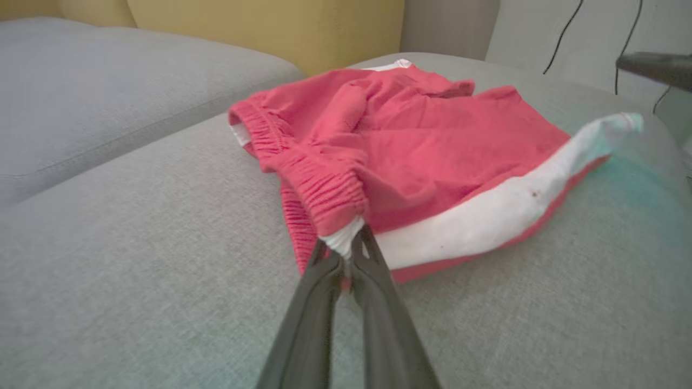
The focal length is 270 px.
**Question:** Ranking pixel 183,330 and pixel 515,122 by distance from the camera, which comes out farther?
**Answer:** Pixel 515,122

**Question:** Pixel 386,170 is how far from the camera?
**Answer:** Around 180 mm

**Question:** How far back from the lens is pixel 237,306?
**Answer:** Around 126 mm

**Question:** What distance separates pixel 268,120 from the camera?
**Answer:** Around 174 mm

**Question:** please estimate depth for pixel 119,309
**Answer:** Around 124 mm

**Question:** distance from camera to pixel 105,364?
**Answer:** Around 106 mm

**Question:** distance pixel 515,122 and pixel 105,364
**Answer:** Around 337 mm

